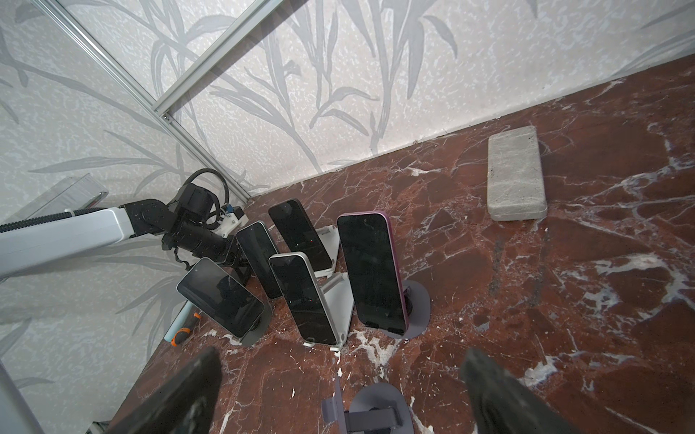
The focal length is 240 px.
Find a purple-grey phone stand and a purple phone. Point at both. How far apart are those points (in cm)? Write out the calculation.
Purple-grey phone stand: at (380, 412), depth ≈ 27.4 cm
Purple phone: at (365, 231), depth ≈ 28.6 cm
Gap across the image ≈ 19.0 cm
Depth gap = 28.6 - 27.4 = 1.2 cm
Total distance = √(gap across the image² + depth gap²) = √(19.0² + 1.2²) = 19.0 cm
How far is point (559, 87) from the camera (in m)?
0.474
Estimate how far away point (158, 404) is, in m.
0.067
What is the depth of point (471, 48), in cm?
47.1
